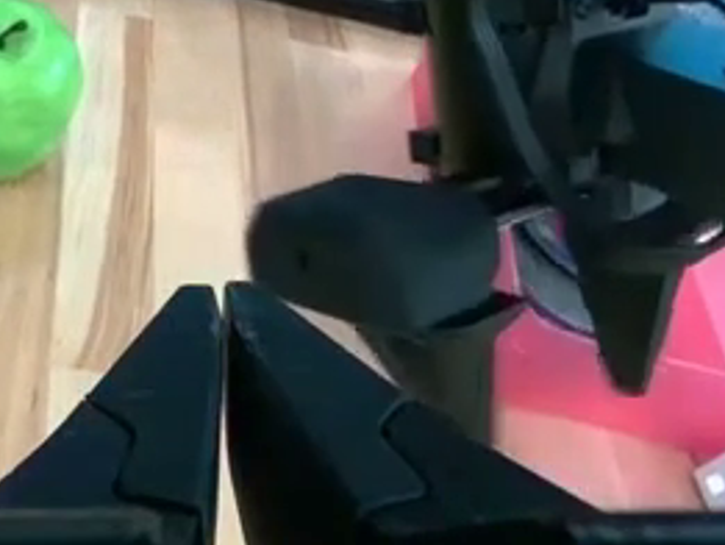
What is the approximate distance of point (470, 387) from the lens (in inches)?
10.26

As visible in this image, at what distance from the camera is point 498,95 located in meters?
0.251

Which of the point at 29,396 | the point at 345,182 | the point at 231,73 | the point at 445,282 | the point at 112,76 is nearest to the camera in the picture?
the point at 445,282

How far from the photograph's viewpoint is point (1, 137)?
0.349 meters

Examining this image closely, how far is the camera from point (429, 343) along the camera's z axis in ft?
0.794

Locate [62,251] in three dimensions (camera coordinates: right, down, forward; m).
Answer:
(-0.131, -0.008, 0.384)

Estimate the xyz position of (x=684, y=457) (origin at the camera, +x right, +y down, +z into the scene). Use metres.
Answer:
(0.146, 0.085, 0.481)

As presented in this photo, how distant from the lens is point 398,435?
2.88 inches

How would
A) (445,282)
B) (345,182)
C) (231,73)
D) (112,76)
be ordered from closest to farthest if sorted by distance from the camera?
(445,282), (345,182), (112,76), (231,73)

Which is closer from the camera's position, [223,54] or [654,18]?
[654,18]

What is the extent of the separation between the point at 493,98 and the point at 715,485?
27.6 cm

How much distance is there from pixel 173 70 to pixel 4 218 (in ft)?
0.491

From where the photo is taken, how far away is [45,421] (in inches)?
13.24

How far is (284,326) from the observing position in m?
0.093

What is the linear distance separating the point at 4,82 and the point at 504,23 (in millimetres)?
203

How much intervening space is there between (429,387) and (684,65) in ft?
0.338

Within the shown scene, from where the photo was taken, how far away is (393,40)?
0.596 metres

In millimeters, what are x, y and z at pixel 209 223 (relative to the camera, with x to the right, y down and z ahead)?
(-73, -23, 432)

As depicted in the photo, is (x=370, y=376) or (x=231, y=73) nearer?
(x=370, y=376)

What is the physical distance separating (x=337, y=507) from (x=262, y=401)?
0.066 ft

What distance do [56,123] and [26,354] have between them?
99mm

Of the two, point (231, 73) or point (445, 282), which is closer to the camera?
point (445, 282)

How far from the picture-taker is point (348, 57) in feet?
1.849
